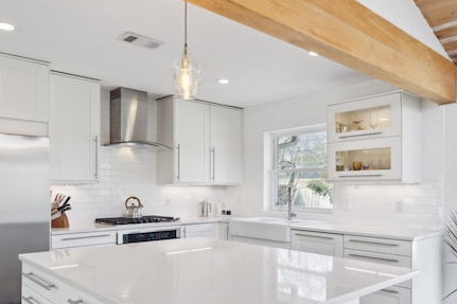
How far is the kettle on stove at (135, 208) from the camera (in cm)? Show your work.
Edges: (134, 196), (134, 217)
Physical size ≈ 25.7 cm
Apparent size = 217 - 196 = 21 px
Focal length ≈ 400 px
Depth = focal length · physical size / apparent size = 400 · 25.7 / 21 = 489.5 cm
